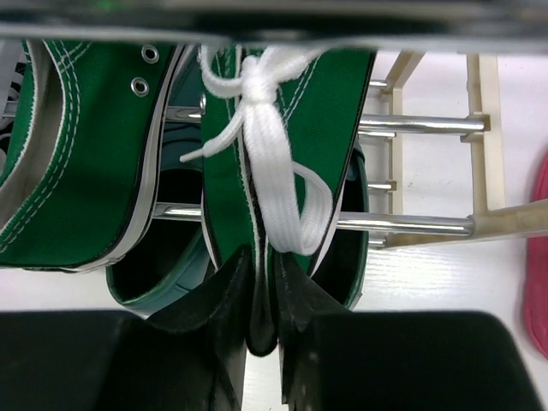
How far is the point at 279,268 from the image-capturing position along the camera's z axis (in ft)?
0.364

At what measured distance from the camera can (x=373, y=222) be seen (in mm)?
187

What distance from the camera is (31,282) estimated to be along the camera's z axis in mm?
374

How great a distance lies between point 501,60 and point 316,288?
444 mm

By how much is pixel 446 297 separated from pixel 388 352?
0.377 m

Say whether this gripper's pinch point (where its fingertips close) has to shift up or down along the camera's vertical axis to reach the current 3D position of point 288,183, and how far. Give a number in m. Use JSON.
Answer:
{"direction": "up", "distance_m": 0.027}

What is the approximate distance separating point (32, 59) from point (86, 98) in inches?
0.88

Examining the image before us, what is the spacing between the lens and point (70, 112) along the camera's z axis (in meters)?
0.130

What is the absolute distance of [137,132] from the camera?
0.516 feet

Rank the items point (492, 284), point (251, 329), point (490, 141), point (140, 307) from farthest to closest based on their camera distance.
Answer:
1. point (492, 284)
2. point (140, 307)
3. point (490, 141)
4. point (251, 329)

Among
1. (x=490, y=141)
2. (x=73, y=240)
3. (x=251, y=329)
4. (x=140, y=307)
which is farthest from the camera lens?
(x=140, y=307)

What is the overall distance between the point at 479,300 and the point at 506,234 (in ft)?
0.778

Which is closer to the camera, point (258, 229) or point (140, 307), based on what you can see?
point (258, 229)

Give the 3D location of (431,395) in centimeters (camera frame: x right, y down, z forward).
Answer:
(1.3, 1.6, 2.9)

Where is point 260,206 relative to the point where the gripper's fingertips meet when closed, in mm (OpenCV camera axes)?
(0, -20, -30)

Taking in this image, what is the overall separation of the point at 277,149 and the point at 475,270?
33.9 cm

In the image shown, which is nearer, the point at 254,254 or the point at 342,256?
the point at 254,254

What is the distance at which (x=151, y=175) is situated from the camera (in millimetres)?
168

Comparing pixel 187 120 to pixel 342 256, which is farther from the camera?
pixel 342 256

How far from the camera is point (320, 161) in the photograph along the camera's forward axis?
15.2 centimetres

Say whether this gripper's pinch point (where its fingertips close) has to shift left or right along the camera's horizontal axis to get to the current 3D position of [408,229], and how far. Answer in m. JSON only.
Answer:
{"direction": "right", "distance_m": 0.078}

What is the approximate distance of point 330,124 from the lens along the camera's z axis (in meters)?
0.152

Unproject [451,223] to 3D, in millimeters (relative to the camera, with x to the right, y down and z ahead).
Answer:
(96, 9, 183)

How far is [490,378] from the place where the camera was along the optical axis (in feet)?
0.096

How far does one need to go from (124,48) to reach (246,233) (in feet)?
0.318

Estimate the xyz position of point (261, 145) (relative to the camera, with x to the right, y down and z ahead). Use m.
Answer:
(-0.005, -0.020, 0.109)

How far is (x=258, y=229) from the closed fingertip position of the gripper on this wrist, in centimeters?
2.5
